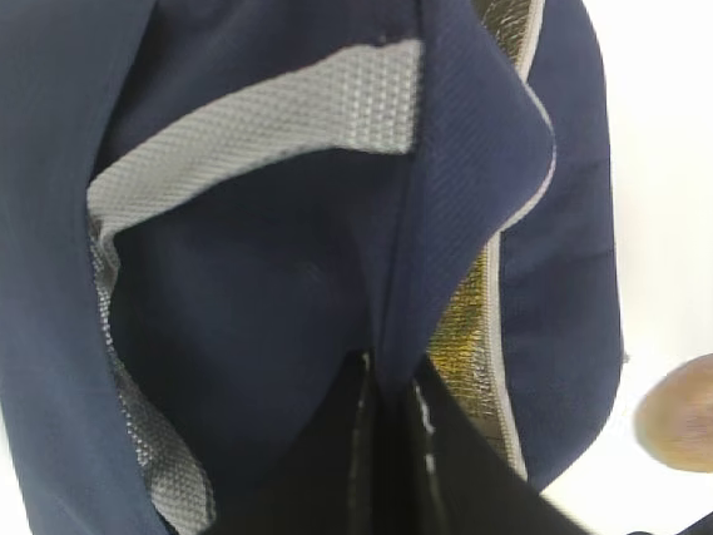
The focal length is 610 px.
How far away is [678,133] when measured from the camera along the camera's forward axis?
0.470m

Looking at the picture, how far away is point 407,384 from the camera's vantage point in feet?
0.335

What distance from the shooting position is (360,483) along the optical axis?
77mm

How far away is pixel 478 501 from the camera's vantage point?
0.072 metres

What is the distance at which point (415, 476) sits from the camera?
0.266 feet

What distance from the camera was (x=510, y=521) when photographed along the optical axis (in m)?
0.068

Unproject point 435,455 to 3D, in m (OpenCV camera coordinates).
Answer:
(0.010, 0.025, 0.083)

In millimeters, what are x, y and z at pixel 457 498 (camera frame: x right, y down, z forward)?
(12, 26, 73)

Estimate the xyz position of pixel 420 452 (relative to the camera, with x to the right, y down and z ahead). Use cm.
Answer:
(0.8, 2.5, 8.3)

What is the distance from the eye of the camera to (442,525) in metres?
0.067

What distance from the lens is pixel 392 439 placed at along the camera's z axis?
97 mm

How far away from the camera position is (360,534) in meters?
0.066

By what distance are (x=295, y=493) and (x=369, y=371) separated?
0.035 metres
